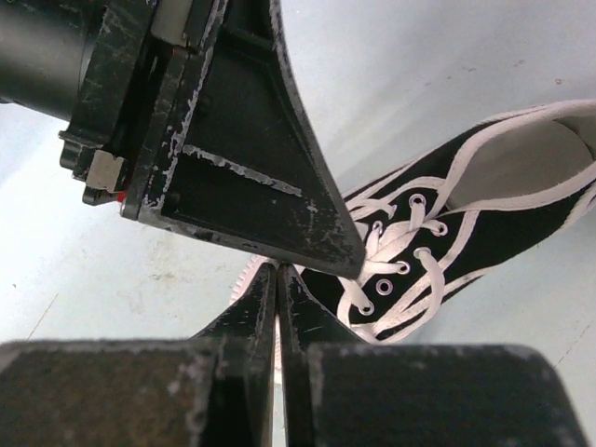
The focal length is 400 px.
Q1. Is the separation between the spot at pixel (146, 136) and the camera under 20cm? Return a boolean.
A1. true

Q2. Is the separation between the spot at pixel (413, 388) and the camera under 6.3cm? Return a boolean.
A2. true

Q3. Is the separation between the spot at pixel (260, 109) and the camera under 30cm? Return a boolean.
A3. true

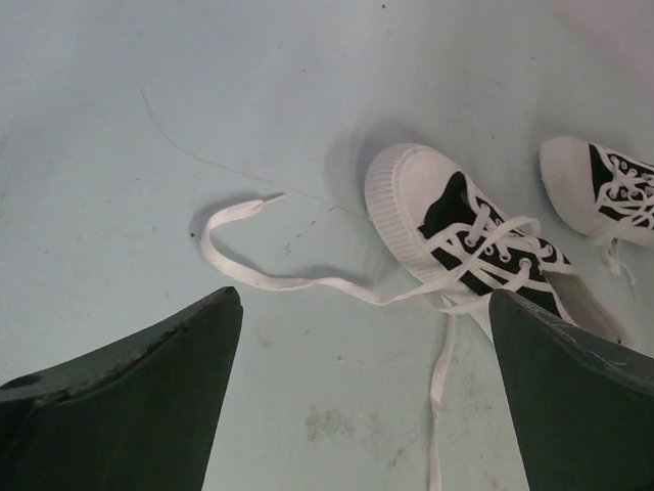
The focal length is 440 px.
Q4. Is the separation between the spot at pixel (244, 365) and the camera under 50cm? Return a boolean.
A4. true

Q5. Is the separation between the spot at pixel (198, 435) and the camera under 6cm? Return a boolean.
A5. false

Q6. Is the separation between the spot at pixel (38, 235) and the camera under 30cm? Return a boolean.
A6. true

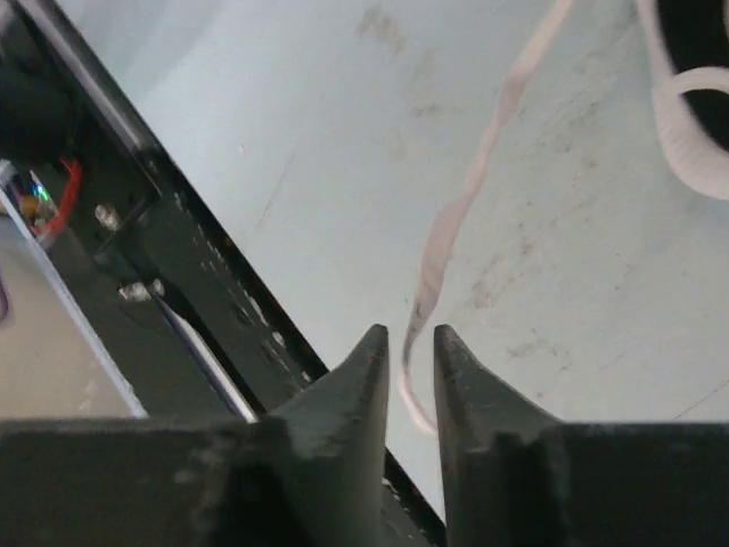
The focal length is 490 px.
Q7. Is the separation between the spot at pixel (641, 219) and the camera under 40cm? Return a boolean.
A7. true

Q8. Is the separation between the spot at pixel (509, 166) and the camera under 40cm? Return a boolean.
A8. true

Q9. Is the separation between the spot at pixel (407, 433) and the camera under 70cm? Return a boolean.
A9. true

